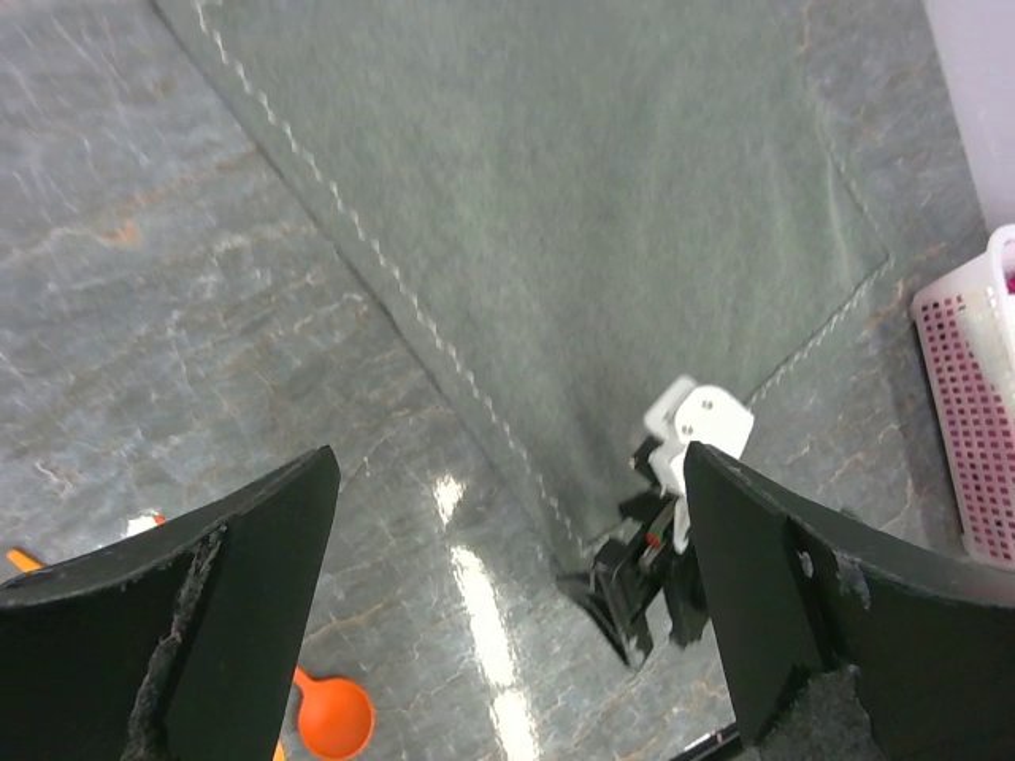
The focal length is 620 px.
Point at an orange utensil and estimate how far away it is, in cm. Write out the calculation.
Location: (337, 709)
Edge pixels: (299, 716), (373, 709)
Apparent size = √((373 − 299)² + (716 − 709)²) = 74 px
Actual size ≈ 4.2 cm
Distance = focal length × actual size ÷ apparent size = 620 × 4.2 ÷ 74 = 35.2 cm
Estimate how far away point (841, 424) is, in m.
0.57
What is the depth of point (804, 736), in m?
0.09
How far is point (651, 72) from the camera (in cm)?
53.0
